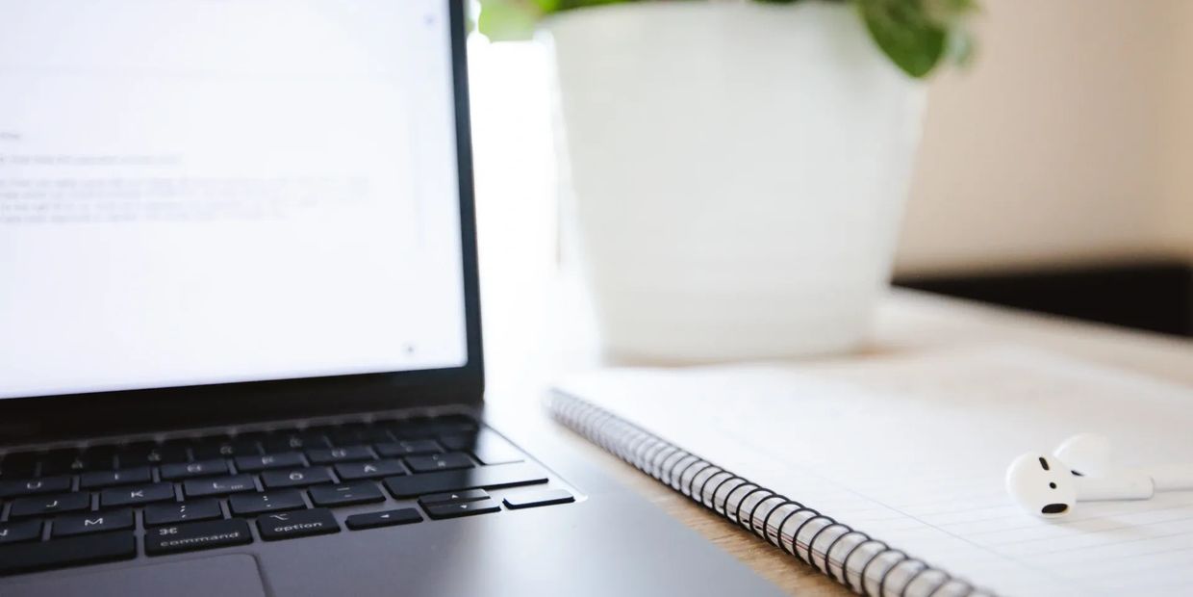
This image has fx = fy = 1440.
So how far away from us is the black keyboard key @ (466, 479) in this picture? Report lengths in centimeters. 34.8 centimeters
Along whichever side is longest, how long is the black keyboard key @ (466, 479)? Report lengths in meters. 0.038 meters
